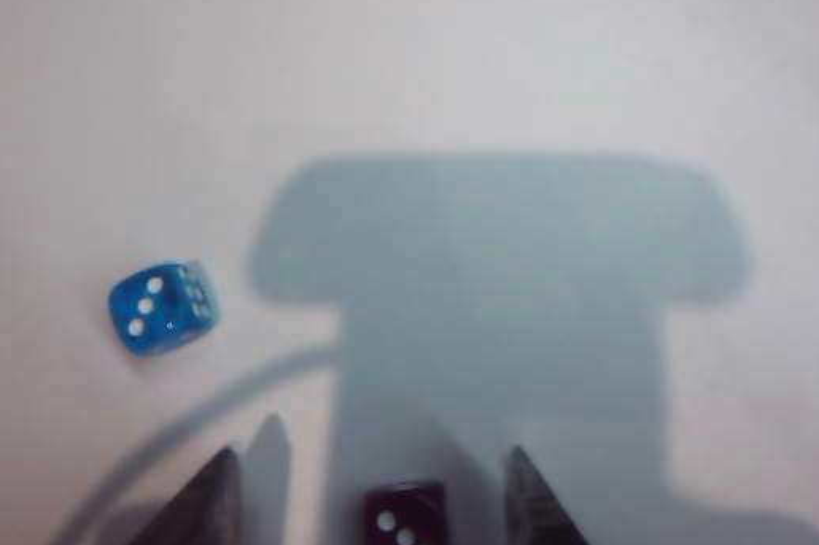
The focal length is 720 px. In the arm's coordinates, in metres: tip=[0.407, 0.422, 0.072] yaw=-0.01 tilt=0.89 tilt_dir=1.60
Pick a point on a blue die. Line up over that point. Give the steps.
Blue die: at (164, 304)
Going straight down, the gripper lands at: (393, 442)
Error right in the image ≈ -0.037 m
Error up in the image ≈ 0.021 m
Image right, in the arm's axes = (cos(yaw), sin(yaw)) = (cos(-0.01), sin(-0.01)) = (1.000, -0.010)
Image up, in the arm's axes = (-sin(yaw), cos(yaw)) = (0.010, 1.000)
Move = error right × image right + error up × image up = -0.037 × (1.000, -0.010) + 0.021 × (0.010, 1.000) = (-0.037, 0.021) m
Target = tip + move = (0.407, 0.422) + (-0.037, 0.021) = (0.370, 0.443) m
Distance to move = √((-0.037)² + 0.021²) = 0.043 m
Lined up before moving (within 0.02 m)? 0.043 ≥ 0.02, so no
